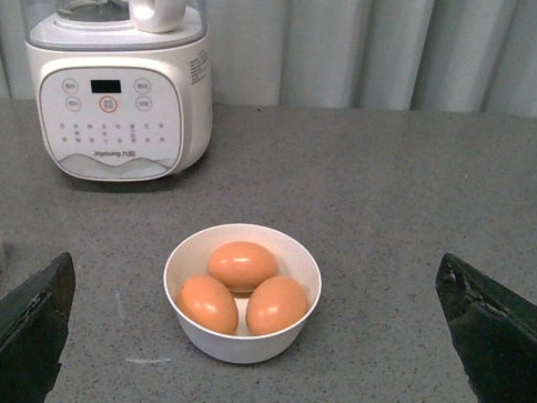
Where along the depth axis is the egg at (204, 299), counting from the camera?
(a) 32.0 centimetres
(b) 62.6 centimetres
a
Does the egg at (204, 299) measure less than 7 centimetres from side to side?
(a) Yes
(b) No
a
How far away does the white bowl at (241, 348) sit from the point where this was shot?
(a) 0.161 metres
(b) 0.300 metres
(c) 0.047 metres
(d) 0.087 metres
b
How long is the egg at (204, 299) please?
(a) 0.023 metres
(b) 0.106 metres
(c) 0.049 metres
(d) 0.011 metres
c
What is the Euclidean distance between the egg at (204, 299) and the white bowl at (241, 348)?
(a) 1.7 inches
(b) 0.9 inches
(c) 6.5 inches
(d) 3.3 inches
a
